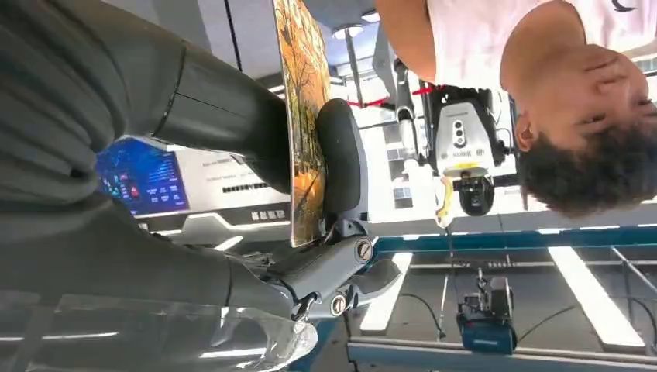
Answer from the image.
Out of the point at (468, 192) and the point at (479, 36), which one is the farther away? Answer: the point at (468, 192)
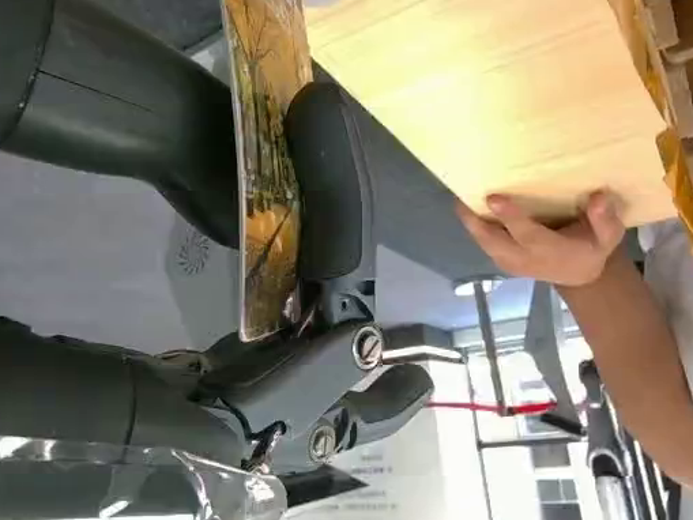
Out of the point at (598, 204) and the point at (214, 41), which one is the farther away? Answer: the point at (214, 41)
